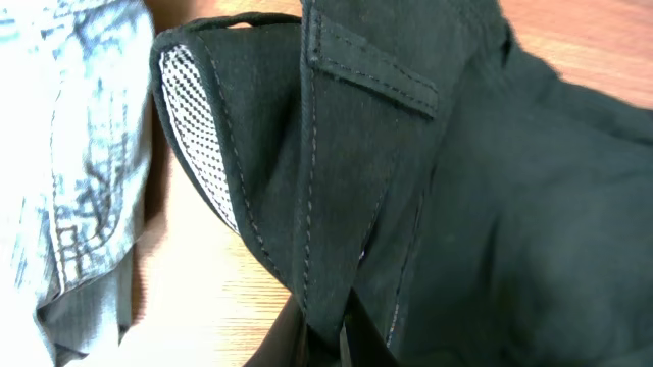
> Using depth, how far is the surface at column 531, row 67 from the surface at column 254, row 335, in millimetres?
291 millimeters
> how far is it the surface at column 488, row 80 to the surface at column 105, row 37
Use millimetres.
255 millimeters
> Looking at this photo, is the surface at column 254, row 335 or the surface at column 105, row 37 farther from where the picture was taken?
the surface at column 254, row 335
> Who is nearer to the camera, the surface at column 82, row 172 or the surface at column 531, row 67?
the surface at column 82, row 172
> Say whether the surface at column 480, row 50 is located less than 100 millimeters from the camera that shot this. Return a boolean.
false
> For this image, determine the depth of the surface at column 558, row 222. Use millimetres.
264 millimeters
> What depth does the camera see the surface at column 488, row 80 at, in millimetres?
253 millimeters
